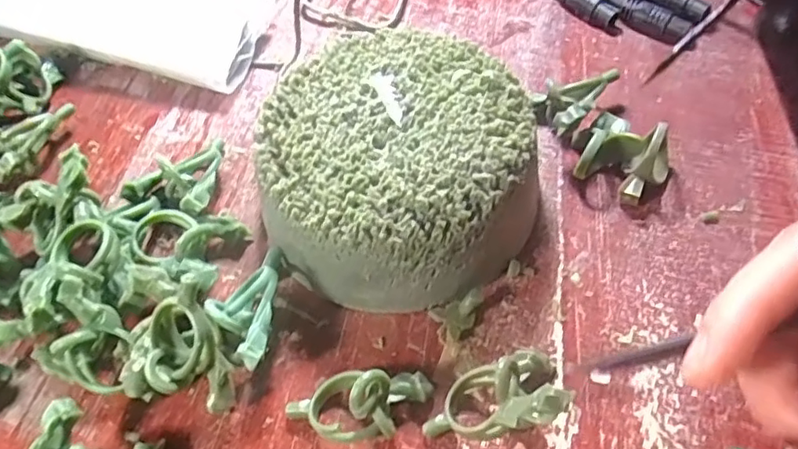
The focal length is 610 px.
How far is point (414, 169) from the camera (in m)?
0.210
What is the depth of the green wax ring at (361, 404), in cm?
19.4
